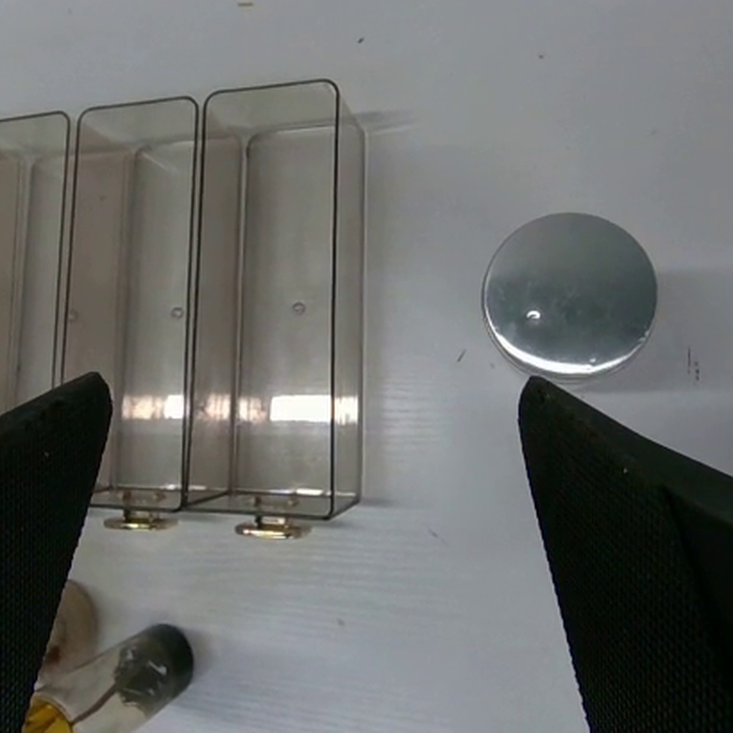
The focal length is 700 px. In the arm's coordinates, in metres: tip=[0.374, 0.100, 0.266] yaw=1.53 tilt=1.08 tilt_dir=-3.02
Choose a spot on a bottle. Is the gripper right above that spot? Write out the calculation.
Bottle: pixel (118, 689)
Going straight down, the gripper lands at: (459, 414)
Error right in the picture ≈ -0.161 m
Error up in the picture ≈ -0.136 m
Picture right, in the arm's axes = (cos(yaw), sin(yaw)) = (cos(1.53), sin(1.53)) = (0.041, 0.999)
Picture up, in the arm's axes = (-sin(yaw), cos(yaw)) = (-0.999, 0.041)
Move = error right · picture right + error up · picture up = -0.161 · (0.041, 0.999) + (-0.136) · (-0.999, 0.041) = (0.129, -0.166) m
Goal = tip + move = (0.374, 0.100) + (0.129, -0.166) = (0.503, -0.066) m
Length of the move = √(0.129² + (-0.166)²) = 0.210 m
Lined up (within 0.02 m)? 0.210 ≥ 0.02, so no
